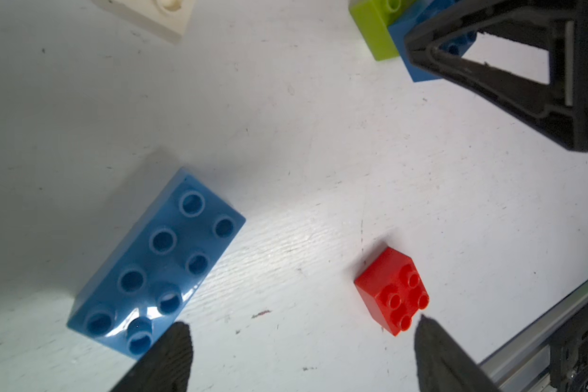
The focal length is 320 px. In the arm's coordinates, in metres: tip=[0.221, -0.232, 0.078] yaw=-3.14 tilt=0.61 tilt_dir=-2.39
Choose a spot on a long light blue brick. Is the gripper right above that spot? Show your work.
Long light blue brick: pixel (158, 265)
Spot straight below the gripper: (242, 259)
Error right in the picture ≈ -0.037 m
Error up in the picture ≈ 0.011 m
Picture right, in the arm's axes = (cos(yaw), sin(yaw)) = (cos(-3.14), sin(-3.14)) = (-1.000, -0.002)
Picture up, in the arm's axes = (-sin(yaw), cos(yaw)) = (0.002, -1.000)
Move = error right × picture right + error up × picture up = -0.037 × (-1.000, -0.002) + 0.011 × (0.002, -1.000) = (0.037, -0.011) m
Target = tip + move = (0.221, -0.232) + (0.037, -0.011) = (0.258, -0.243) m
Distance to move = √(0.037² + (-0.011)²) = 0.039 m
Lined up (within 0.02 m)? 0.039 ≥ 0.02, so no
